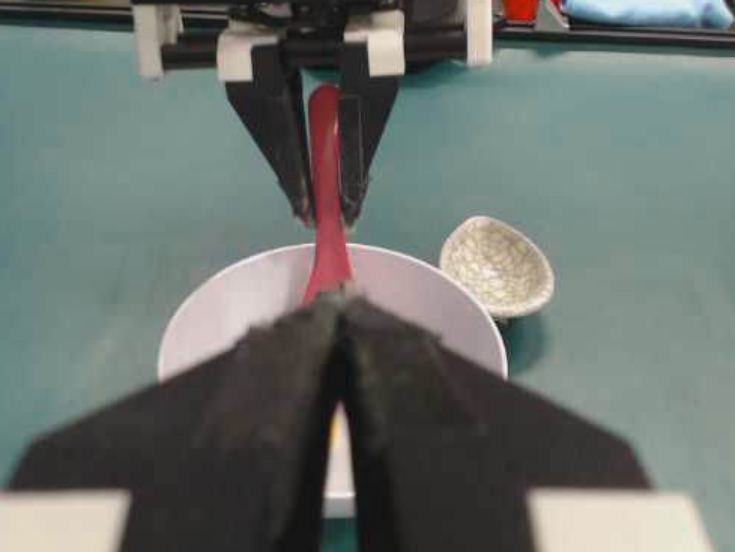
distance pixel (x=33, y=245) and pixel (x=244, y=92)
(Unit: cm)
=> 26.1 centimetres.
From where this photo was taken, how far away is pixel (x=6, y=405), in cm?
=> 45.0 centimetres.
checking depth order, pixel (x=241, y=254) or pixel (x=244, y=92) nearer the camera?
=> Pixel (x=244, y=92).
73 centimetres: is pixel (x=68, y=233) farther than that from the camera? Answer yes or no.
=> No.
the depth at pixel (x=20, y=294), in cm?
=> 50.6 centimetres.
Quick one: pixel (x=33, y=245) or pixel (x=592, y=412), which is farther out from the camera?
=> Pixel (x=33, y=245).
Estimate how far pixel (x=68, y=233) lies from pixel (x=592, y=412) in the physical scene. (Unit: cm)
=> 30.7 centimetres.
